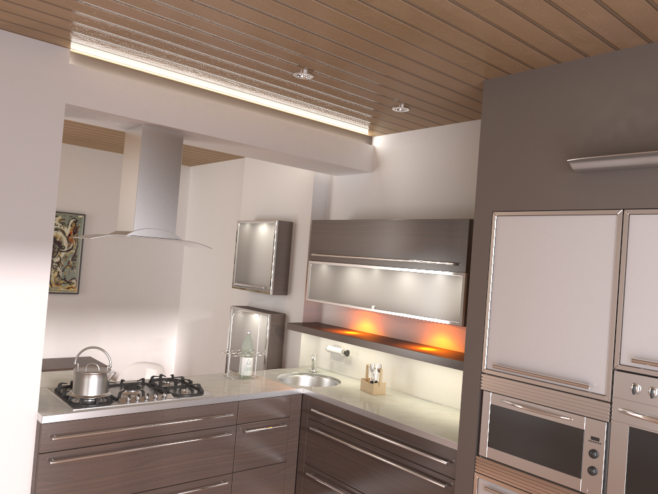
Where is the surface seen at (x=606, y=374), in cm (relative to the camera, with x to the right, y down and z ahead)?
(111, 51, 227)

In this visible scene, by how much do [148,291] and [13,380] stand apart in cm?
350

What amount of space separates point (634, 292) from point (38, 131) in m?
2.74

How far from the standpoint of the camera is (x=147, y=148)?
3181 mm

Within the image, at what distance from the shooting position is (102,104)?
294 cm

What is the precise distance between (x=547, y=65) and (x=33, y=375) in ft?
9.24

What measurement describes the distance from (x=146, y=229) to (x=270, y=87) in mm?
1060

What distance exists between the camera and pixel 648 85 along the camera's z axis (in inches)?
87.6

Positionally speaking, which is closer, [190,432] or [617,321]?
[617,321]

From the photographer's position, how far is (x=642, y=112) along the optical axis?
223cm

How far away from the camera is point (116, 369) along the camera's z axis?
5986 mm

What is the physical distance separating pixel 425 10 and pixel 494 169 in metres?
0.91

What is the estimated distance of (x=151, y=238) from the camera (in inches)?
127

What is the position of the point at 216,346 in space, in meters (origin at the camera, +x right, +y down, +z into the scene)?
(-1.14, 1.00, 5.74)

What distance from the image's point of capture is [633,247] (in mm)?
2228

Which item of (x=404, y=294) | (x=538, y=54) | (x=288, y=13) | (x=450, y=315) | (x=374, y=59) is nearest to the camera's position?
(x=288, y=13)

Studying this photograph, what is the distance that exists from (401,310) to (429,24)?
179 centimetres

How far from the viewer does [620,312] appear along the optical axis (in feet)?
7.36

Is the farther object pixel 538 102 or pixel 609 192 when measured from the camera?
pixel 538 102

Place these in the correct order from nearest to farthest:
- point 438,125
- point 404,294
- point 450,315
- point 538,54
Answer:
point 538,54, point 450,315, point 404,294, point 438,125

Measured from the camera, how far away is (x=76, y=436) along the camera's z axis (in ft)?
9.19

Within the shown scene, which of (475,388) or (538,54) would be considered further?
(475,388)

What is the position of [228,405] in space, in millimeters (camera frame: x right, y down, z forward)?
(-599, 944, 3395)
